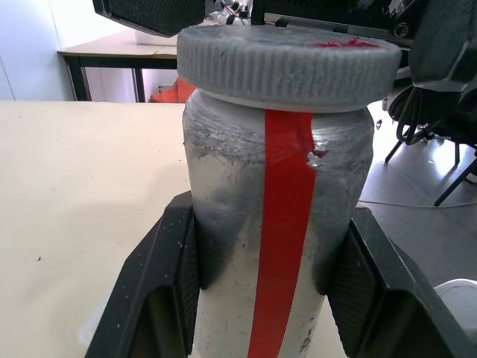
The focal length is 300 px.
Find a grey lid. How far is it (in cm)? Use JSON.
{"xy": [307, 67], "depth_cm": 5.3}
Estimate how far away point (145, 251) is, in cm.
6.5
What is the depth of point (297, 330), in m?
0.082
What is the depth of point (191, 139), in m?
0.066
